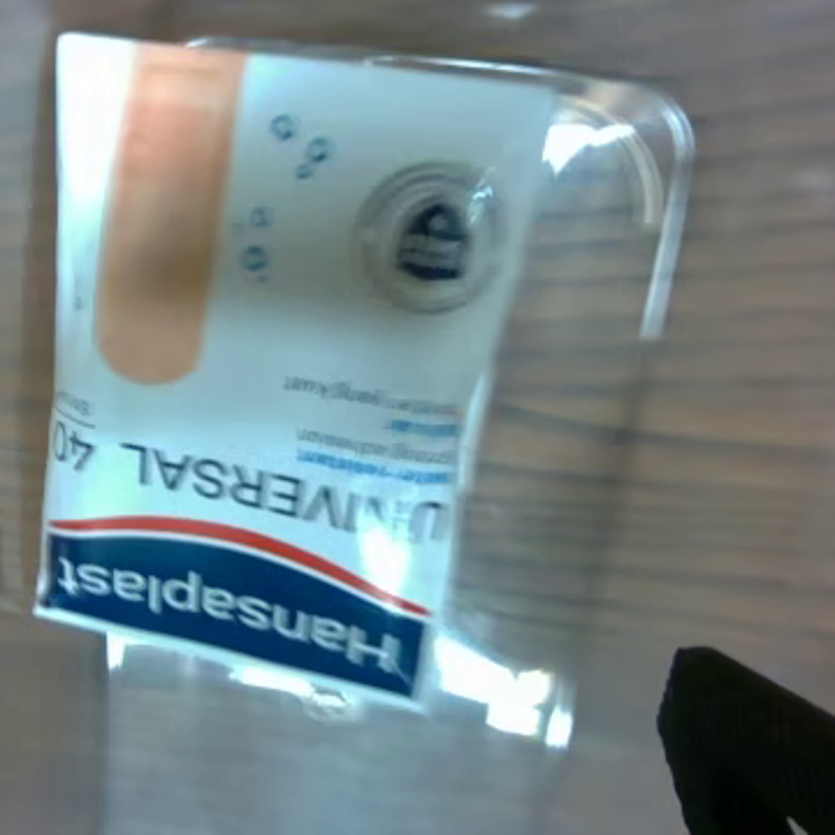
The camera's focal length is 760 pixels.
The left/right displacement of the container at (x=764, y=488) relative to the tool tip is 9.8 centimeters to the right.
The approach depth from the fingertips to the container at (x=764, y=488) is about 7.0 centimeters.
